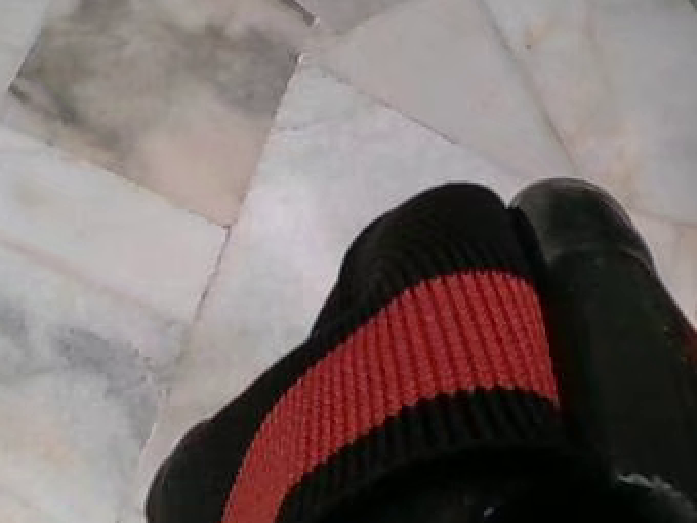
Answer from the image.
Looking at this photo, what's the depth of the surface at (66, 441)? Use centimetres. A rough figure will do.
I'd say 77 centimetres.
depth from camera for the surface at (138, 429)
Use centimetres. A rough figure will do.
That's 77 centimetres.
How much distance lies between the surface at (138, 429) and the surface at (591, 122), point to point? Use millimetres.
The distance is about 551 millimetres.
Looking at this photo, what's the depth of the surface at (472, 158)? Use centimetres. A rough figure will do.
It's about 85 centimetres away.
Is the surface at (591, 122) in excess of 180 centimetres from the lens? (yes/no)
no
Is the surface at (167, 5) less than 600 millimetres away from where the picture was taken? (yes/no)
no
